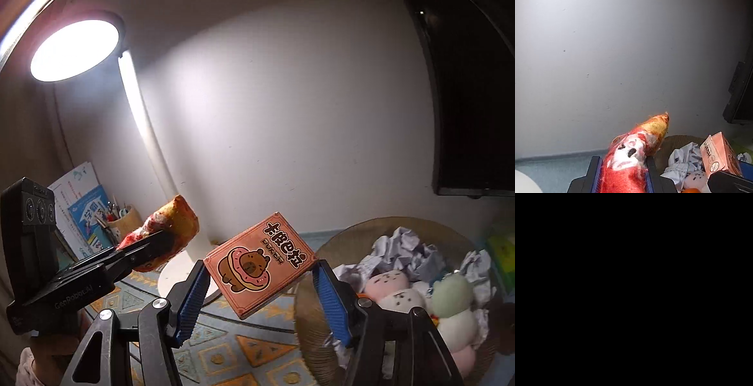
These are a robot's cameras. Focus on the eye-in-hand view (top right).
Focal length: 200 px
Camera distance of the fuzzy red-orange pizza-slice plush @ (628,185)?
3.5 in.
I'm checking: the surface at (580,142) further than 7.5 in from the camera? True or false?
True.
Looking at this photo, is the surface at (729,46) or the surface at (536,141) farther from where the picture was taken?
The surface at (729,46).
